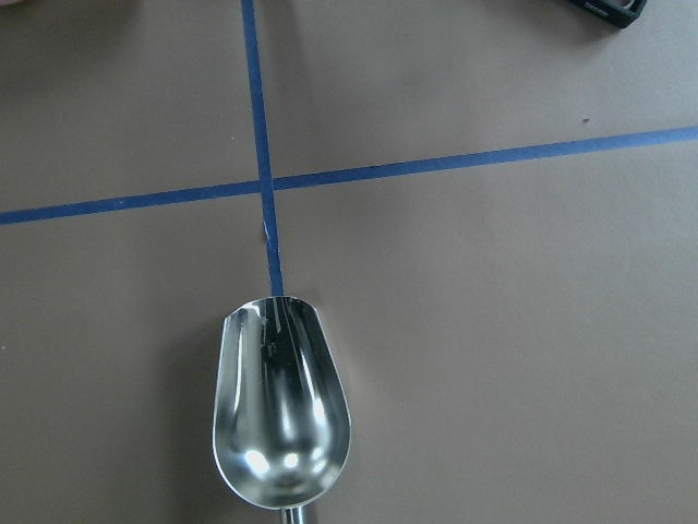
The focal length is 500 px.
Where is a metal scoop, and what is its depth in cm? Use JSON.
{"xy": [281, 426], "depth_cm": 36.3}
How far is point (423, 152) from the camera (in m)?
0.402
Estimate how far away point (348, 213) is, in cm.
40.1
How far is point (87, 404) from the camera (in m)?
0.398
